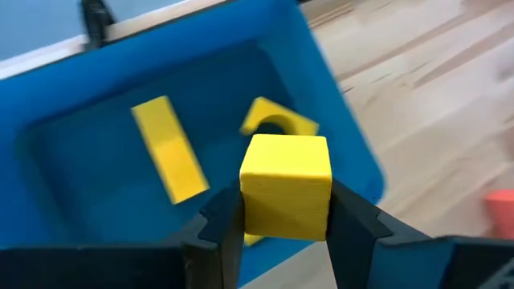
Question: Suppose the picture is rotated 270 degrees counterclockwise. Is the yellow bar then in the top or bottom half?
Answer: Top

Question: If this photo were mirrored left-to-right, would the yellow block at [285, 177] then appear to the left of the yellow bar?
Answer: Yes

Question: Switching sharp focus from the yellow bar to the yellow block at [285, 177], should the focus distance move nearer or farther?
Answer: Nearer

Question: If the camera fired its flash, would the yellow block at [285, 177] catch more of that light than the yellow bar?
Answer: Yes

